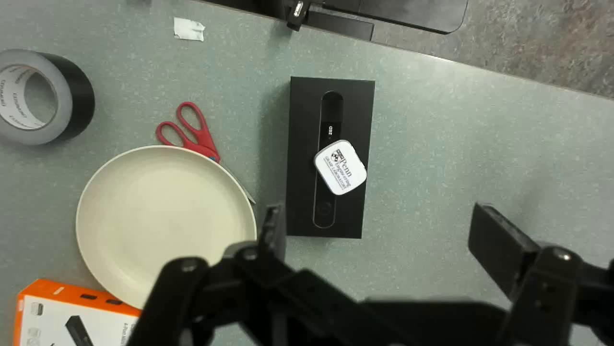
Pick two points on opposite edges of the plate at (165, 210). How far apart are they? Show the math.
True span ≈ 24.0 cm
Edges: (83, 259), (227, 172)
Span in the image = √((227 − 83)² + (259 − 172)²) = 168 px
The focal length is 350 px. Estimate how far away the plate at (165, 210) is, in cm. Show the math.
Distance from the camera = focal length × true span / span in the image = 350 × 24.0 / 168 = 50.0 cm
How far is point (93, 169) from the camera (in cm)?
50.8
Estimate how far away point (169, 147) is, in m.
0.468
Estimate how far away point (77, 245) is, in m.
0.532
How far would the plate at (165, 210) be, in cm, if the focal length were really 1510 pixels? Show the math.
Distance from the camera = focal length × true span / span in the image = 1510 × 24.0 / 168 = 215.7 cm
